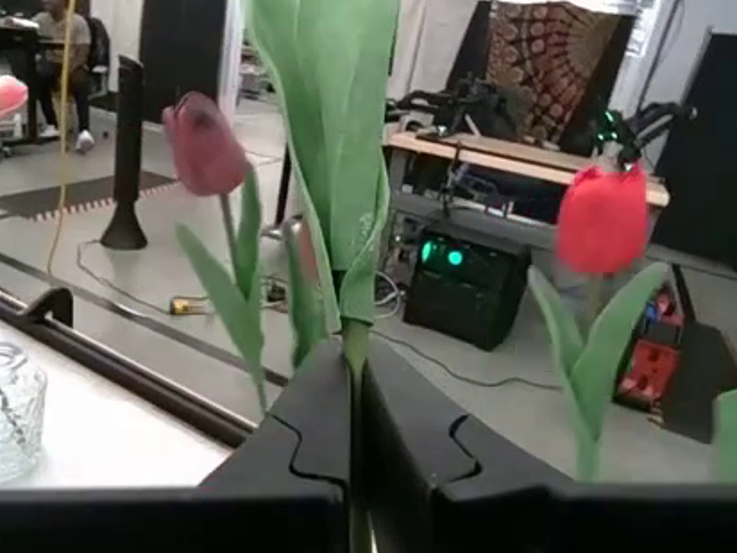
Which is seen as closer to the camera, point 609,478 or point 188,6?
point 609,478

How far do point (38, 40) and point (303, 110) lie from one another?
5194 millimetres

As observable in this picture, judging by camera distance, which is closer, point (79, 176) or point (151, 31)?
point (79, 176)

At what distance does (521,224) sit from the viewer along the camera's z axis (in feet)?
9.84

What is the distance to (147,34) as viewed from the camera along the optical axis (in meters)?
5.37

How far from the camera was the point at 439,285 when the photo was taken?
9.449 ft

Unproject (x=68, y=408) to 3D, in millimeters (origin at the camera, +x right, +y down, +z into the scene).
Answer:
(-292, 130, 535)

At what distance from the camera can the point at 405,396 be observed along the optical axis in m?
0.08

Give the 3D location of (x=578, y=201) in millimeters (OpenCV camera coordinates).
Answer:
(91, -33, 266)

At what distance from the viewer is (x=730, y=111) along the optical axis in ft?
15.27

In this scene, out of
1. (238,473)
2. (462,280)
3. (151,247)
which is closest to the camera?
(238,473)

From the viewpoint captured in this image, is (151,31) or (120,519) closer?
(120,519)

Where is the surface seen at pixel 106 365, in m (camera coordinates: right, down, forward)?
(-0.281, 0.097, 0.593)

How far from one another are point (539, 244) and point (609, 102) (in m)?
2.18

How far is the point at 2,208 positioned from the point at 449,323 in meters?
2.69

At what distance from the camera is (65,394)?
21.78 inches

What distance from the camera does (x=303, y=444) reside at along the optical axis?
66 millimetres

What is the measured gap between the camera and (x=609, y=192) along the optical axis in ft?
0.85

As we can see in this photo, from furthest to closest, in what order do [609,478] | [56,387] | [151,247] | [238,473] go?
[151,247], [609,478], [56,387], [238,473]

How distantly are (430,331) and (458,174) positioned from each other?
84.6 cm

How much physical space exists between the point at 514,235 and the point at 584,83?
87.82 inches

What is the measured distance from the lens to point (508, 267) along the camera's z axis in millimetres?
2738

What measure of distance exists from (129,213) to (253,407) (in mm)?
1649
